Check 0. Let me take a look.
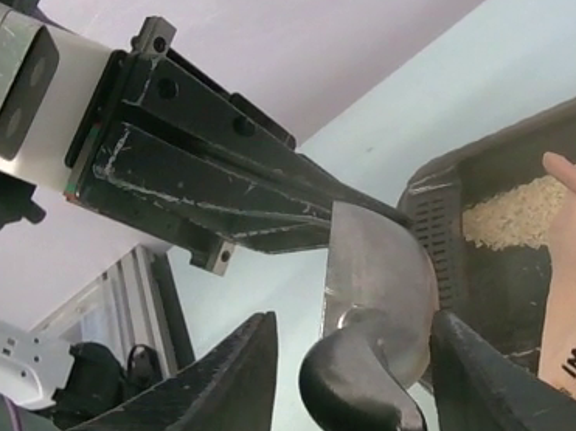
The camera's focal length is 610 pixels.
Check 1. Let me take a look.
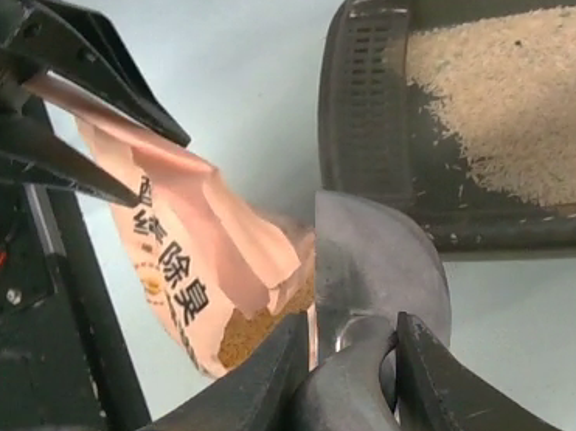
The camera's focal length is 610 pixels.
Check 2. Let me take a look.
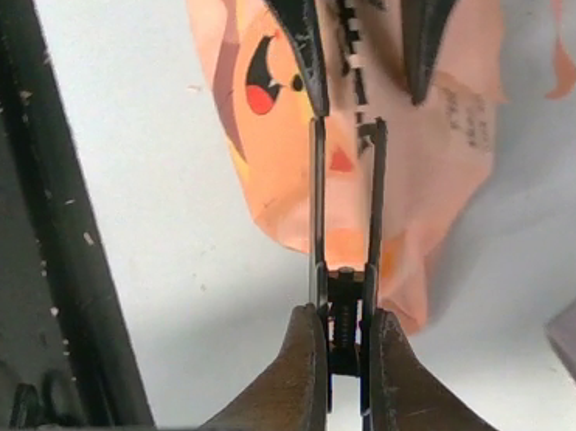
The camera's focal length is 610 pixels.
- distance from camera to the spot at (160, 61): 0.392 meters
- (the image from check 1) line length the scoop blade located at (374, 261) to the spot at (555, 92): 0.429 meters
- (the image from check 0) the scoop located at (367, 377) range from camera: 0.121 meters
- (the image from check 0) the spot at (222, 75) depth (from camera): 0.849 meters
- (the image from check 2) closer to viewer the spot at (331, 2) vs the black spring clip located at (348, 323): The black spring clip located at (348, 323)
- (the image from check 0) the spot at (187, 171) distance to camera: 0.240 meters
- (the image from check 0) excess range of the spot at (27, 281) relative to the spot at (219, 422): 0.868 meters
